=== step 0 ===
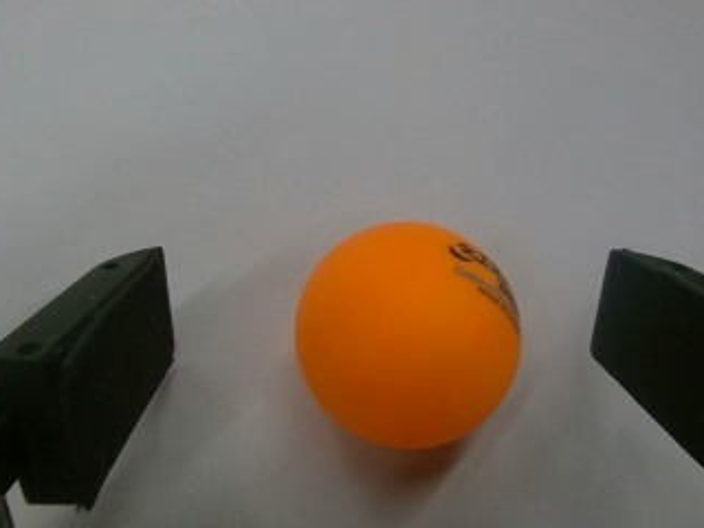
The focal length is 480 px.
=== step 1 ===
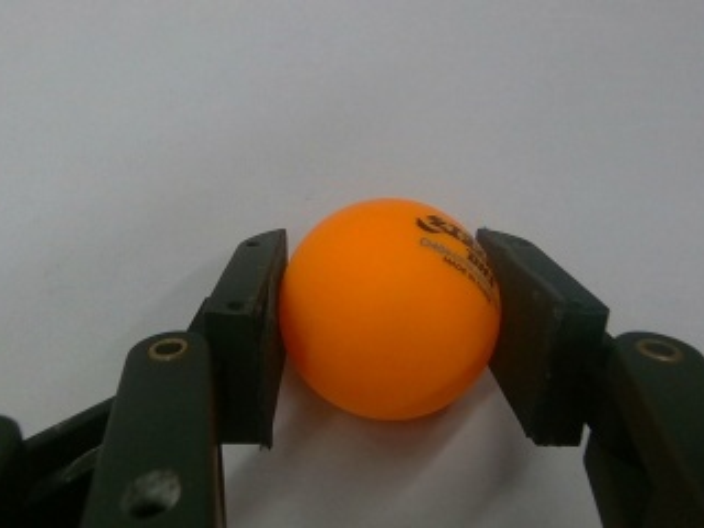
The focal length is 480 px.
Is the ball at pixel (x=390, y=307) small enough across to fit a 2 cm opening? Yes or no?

No

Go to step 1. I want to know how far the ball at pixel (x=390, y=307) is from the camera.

6.5 cm

